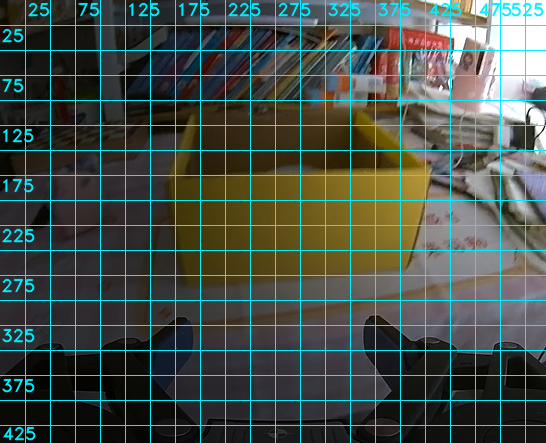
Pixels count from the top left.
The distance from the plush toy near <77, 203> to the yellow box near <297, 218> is 278 millimetres.
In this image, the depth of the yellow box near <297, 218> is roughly 314 millimetres.
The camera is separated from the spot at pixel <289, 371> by 306 millimetres.
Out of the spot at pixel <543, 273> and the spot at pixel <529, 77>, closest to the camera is the spot at pixel <543, 273>.
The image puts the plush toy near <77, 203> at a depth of 398 millimetres.
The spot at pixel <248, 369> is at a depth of 296 millimetres.
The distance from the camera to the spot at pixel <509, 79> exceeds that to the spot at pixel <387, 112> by 251 millimetres.
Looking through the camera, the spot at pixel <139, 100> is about 768 millimetres away.
